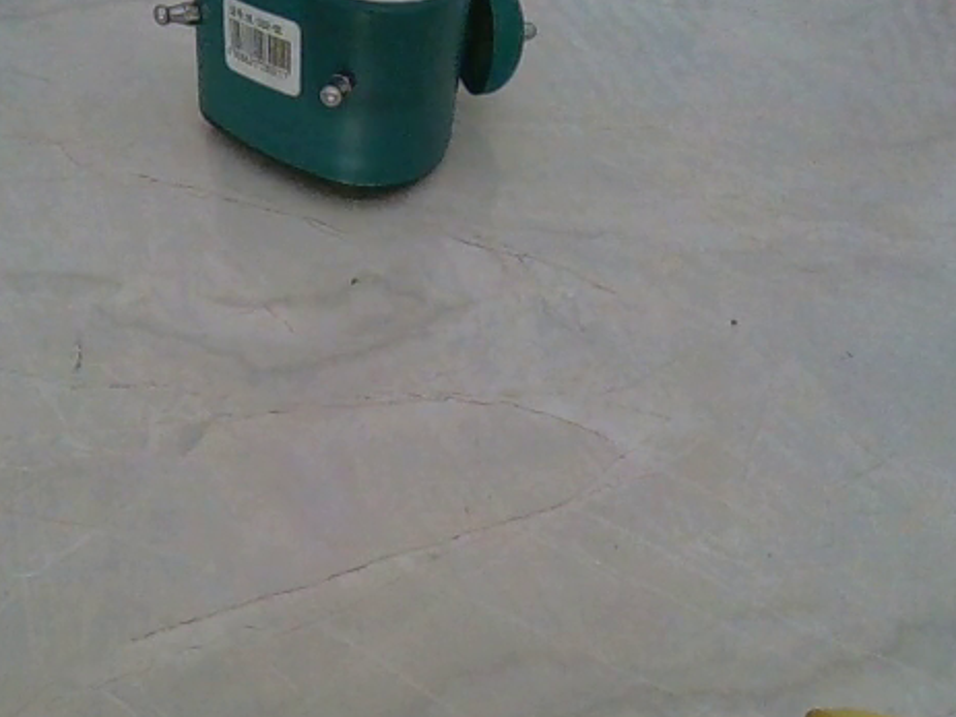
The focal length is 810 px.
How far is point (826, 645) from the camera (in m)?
0.164
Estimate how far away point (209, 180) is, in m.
0.257
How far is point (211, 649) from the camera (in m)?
0.160
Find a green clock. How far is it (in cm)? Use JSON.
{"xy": [333, 56], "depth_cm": 21.9}
